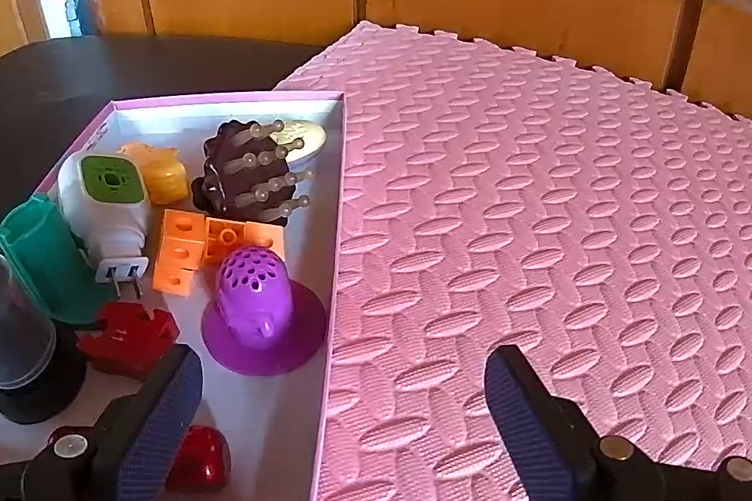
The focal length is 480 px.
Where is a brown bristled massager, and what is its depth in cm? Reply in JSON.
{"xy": [252, 172], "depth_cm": 23.3}
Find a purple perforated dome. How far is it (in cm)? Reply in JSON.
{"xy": [263, 299], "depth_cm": 18.4}
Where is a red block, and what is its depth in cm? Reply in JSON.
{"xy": [128, 339], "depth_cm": 19.0}
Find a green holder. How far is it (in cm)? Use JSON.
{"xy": [42, 256], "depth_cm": 19.2}
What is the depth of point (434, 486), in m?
0.159
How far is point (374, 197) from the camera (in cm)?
29.0
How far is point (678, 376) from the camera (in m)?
0.184
